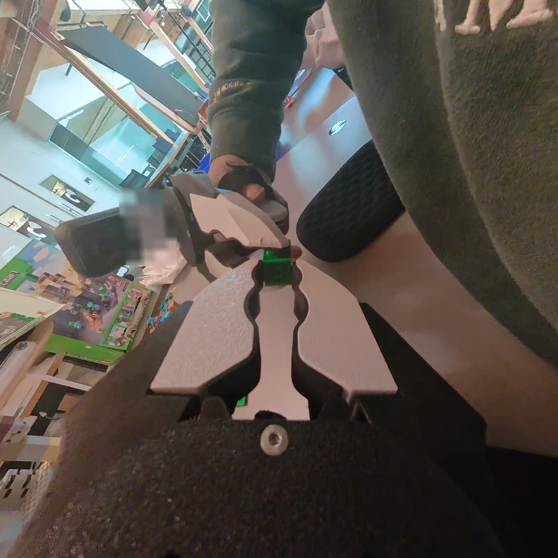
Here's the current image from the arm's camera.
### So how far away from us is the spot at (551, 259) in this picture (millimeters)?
Looks like 87 millimeters.

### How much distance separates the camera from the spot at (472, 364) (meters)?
The camera is 0.147 meters from the spot at (472, 364).

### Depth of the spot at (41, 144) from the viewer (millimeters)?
About 4675 millimeters from the camera.

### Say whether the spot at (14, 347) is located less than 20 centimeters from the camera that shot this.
no

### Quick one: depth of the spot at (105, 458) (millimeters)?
The camera is 49 millimeters from the spot at (105, 458).

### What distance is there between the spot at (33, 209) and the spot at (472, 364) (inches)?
Estimated: 242.4 inches.

